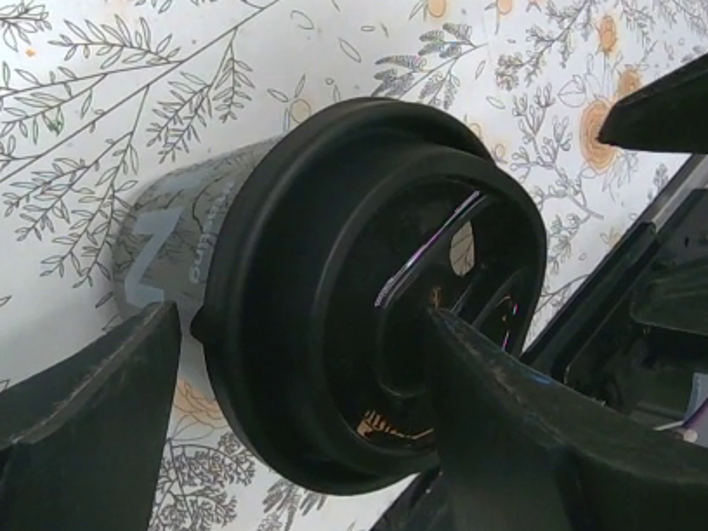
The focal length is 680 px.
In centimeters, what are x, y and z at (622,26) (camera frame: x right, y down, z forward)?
(15.3, -13.7, 39.4)

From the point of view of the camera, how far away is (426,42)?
292 millimetres

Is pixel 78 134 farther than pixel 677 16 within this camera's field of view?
No

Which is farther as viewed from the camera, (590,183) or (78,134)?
(590,183)

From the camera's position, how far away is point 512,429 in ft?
0.287

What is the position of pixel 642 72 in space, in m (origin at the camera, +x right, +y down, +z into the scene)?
(0.172, -0.116, 0.414)

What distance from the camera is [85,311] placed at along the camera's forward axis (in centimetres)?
20.5

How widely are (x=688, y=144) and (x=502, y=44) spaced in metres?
0.184

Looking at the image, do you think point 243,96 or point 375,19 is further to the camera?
point 375,19

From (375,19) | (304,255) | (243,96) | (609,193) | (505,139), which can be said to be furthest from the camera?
(609,193)

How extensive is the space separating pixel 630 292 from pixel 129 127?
313 millimetres

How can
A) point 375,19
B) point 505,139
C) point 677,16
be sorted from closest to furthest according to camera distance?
point 375,19, point 505,139, point 677,16

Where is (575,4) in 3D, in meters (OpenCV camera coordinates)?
(0.117, -0.138, 0.362)

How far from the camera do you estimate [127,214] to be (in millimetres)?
211

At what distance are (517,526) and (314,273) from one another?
55mm

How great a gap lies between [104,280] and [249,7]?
107 millimetres

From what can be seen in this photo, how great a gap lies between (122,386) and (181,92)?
0.141 m

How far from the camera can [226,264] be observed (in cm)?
12.6

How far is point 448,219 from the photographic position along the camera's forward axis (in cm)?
14.6

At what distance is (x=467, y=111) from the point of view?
0.313 m

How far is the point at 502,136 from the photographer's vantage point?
33.1cm

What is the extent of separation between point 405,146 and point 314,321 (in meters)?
0.042

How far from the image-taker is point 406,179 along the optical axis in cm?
13.1
